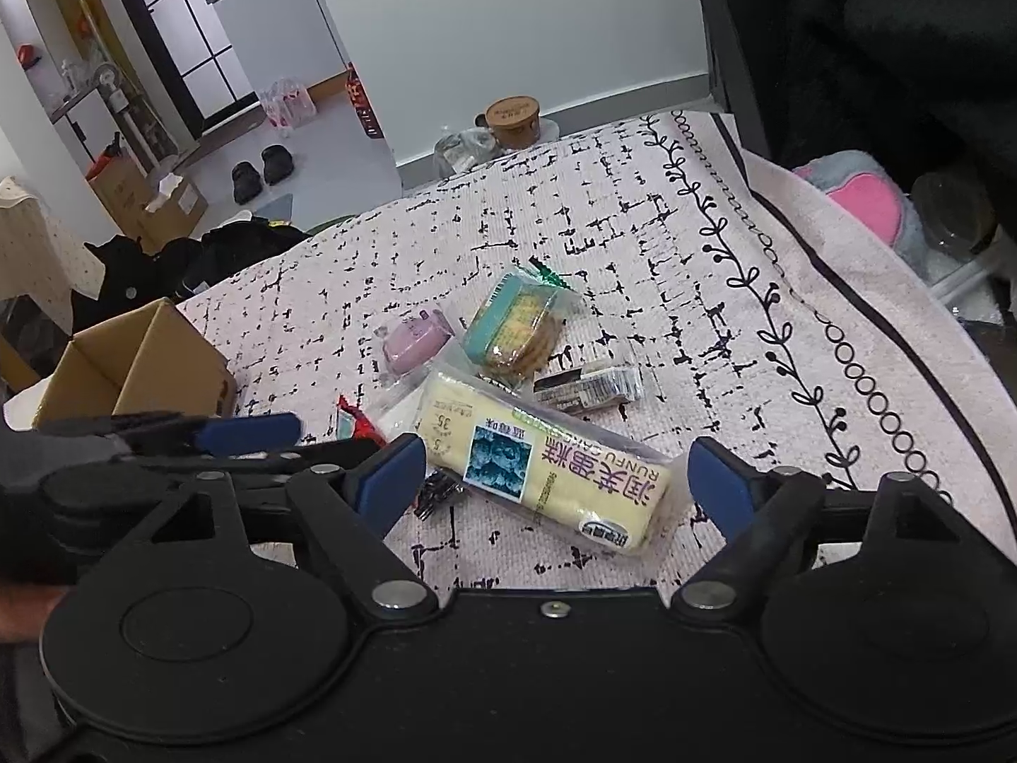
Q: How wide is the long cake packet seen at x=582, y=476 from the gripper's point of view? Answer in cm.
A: 4.4 cm
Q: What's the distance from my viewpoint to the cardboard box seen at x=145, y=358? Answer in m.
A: 0.267 m
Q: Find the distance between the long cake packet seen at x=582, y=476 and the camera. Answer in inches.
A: 8.0 in
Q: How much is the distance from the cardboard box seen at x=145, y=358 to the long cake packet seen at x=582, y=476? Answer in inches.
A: 11.2 in
